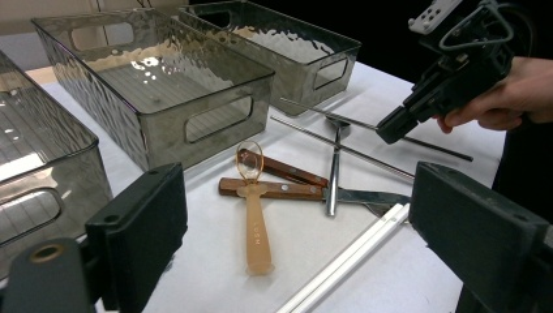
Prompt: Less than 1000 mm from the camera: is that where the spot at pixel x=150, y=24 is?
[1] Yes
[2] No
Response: 1

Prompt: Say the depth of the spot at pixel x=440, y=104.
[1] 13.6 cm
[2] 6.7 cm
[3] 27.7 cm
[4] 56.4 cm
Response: 3

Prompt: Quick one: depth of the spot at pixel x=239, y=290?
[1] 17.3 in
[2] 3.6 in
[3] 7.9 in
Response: 3

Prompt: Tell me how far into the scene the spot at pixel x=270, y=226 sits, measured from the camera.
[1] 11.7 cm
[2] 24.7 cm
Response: 2

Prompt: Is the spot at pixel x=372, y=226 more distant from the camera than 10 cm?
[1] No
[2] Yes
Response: 2

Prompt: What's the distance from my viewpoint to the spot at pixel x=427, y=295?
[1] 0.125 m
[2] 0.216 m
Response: 2

